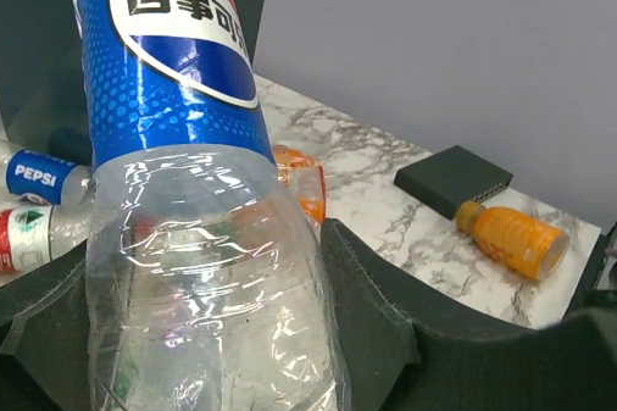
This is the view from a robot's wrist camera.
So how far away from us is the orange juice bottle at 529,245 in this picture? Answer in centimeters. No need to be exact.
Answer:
approximately 54 cm
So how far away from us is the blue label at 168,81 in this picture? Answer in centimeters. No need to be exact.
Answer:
approximately 10 cm
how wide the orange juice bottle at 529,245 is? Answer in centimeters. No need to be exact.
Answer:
approximately 6 cm
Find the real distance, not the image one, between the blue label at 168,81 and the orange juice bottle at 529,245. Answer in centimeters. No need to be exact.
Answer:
approximately 56 cm
